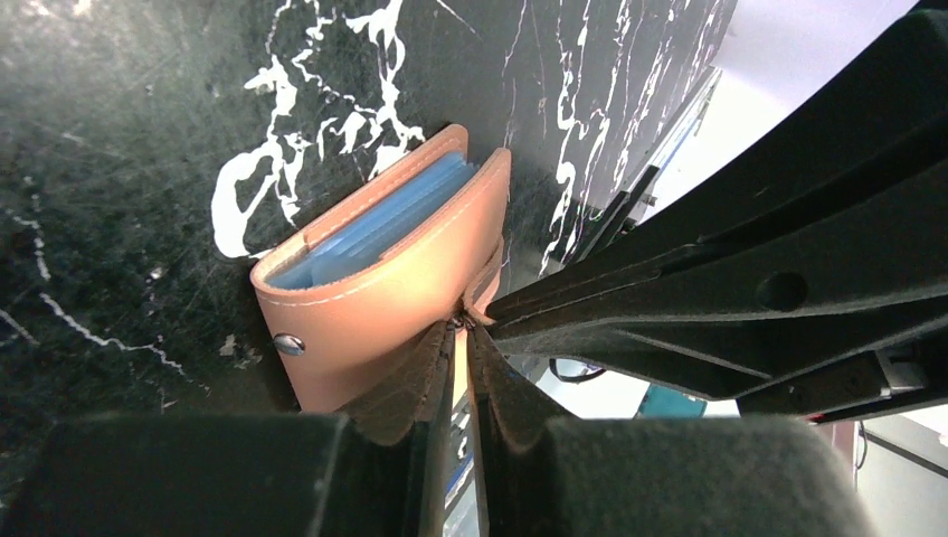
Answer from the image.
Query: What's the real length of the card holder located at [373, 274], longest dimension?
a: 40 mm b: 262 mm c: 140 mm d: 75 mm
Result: d: 75 mm
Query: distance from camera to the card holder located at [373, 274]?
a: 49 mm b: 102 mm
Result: b: 102 mm
